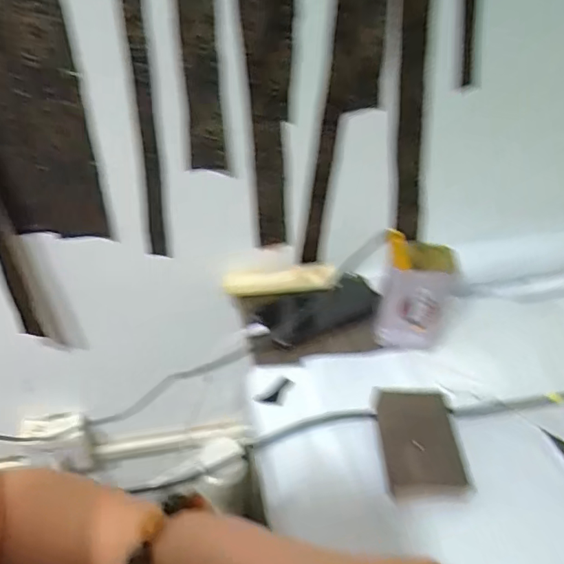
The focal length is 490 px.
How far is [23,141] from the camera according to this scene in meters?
0.52

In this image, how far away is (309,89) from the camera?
543 millimetres

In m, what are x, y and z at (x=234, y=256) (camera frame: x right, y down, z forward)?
(-0.065, -0.035, 0.667)

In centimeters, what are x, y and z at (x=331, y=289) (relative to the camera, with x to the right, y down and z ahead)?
(6.5, 1.0, 64.4)

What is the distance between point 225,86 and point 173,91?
61 mm

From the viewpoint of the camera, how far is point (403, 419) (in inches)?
18.53

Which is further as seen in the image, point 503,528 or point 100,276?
point 100,276

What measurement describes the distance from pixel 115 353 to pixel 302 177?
1.215 ft

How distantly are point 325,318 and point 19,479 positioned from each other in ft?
1.23

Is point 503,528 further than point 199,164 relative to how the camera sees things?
No

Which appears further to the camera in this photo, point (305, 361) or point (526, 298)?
point (526, 298)

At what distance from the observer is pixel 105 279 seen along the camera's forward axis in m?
0.64

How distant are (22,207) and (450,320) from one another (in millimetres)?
528

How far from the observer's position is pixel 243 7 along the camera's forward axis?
1.605 ft

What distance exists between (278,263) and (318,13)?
31.0 centimetres

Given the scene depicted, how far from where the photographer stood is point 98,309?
67.2cm

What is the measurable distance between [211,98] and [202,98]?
0.033ft

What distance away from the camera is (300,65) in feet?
1.72

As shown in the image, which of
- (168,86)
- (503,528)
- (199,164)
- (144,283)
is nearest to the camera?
(503,528)

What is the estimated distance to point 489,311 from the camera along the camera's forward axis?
2.108ft

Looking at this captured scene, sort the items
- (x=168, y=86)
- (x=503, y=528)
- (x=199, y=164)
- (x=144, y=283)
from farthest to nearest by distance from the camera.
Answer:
(x=144, y=283) > (x=199, y=164) > (x=168, y=86) > (x=503, y=528)

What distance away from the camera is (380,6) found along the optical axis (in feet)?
1.65

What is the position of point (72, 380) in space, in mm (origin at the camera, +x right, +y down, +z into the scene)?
(-306, 143, 722)
